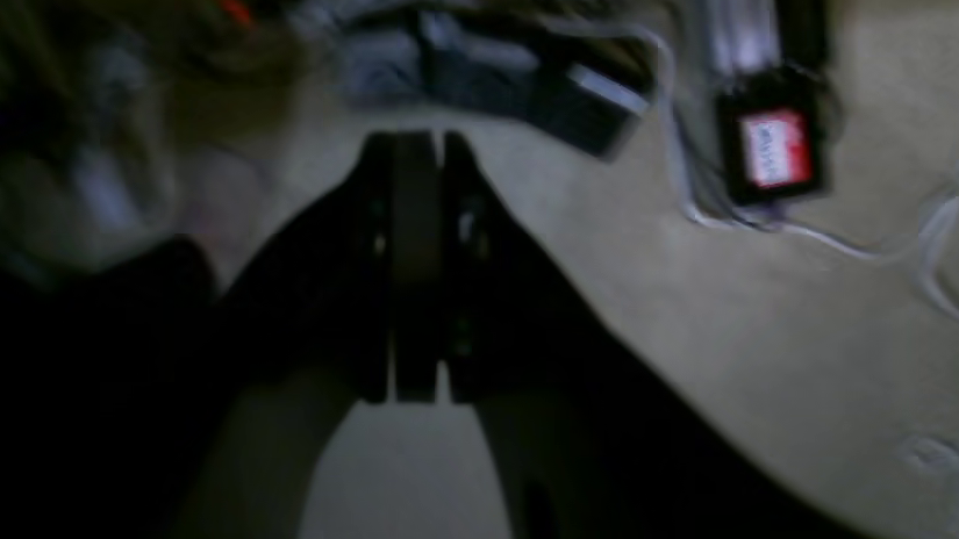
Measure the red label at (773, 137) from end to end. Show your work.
Physical size ≈ 8.4 cm
Endpoints: (769, 110), (781, 186)
Size in the image = √((781 - 769)² + (186 - 110)²) = 77 px
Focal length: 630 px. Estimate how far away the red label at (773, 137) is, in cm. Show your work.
Distance from the camera = focal length · physical size / size in the image = 630 · 8.4 / 77 = 68.7 cm
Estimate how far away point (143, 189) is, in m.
0.828
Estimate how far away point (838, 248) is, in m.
0.783
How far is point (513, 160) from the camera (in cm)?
81.3
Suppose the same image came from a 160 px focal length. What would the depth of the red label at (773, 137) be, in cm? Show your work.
Distance from the camera = focal length · physical size / size in the image = 160 · 8.4 / 77 = 17.5 cm
